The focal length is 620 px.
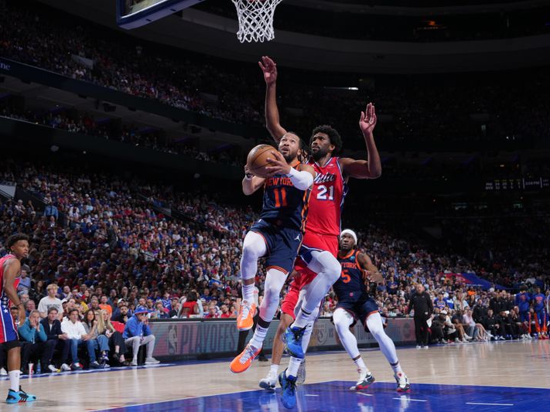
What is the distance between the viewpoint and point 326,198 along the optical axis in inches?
297

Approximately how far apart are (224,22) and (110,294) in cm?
2362

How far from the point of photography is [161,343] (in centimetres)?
1468

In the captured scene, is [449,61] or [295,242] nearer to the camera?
[295,242]

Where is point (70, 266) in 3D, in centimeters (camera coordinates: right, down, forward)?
(-605, 178, 1838)

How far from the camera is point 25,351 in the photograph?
12.1 metres

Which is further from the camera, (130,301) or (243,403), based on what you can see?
(130,301)

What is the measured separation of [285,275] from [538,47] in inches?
1561

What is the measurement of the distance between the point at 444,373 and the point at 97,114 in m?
26.8

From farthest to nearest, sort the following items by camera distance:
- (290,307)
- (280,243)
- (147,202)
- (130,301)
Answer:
(147,202) > (130,301) > (290,307) > (280,243)

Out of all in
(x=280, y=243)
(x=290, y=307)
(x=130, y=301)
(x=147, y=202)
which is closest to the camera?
(x=280, y=243)

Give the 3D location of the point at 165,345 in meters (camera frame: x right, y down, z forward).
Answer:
(-2.60, 3.30, 14.79)

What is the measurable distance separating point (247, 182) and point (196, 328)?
9.54 metres

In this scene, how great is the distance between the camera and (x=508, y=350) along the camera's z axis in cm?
1629

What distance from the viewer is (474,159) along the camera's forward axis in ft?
143

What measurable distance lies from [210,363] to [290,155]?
874cm

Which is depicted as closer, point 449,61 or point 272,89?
point 272,89

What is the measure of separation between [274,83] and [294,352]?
3098 mm

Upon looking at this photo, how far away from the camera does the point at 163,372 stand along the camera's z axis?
1156 centimetres

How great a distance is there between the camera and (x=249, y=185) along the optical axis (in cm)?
673

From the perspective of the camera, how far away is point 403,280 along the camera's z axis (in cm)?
2884

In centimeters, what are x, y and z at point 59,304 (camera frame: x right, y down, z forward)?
(-463, 213, 1337)

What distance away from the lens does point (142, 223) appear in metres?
24.9
